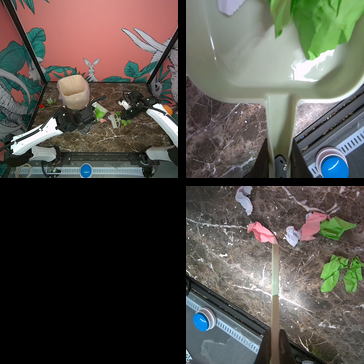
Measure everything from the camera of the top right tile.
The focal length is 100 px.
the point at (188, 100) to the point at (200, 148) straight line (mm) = 163
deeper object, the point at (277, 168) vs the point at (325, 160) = point at (325, 160)
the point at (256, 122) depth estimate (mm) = 334
